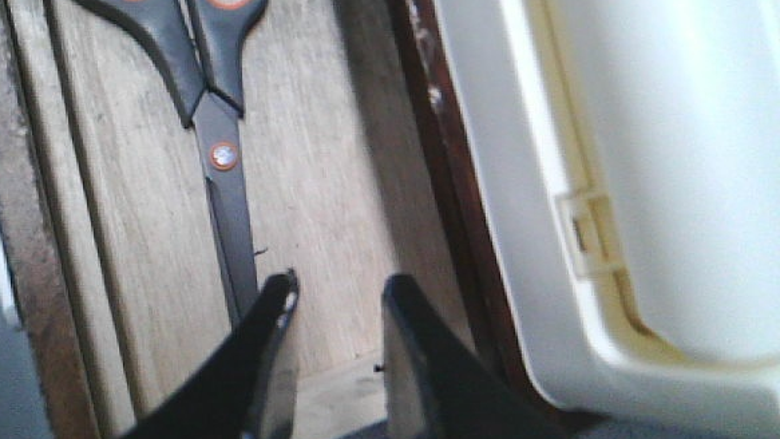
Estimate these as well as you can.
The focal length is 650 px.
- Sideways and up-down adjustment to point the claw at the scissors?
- 2.2 in to the left, then 0.1 in up
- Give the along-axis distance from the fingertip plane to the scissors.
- 5.5 in
